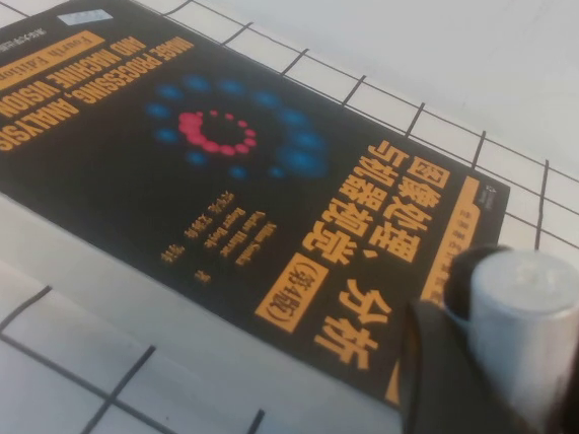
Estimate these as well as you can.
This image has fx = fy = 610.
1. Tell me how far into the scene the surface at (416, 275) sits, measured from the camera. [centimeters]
~25.8 centimeters
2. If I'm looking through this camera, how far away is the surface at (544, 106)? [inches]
~17.3 inches
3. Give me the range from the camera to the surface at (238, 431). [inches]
~8.5 inches
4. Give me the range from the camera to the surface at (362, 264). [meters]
~0.254 meters
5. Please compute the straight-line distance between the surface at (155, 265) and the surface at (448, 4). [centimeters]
~30.7 centimeters
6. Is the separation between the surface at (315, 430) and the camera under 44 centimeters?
yes
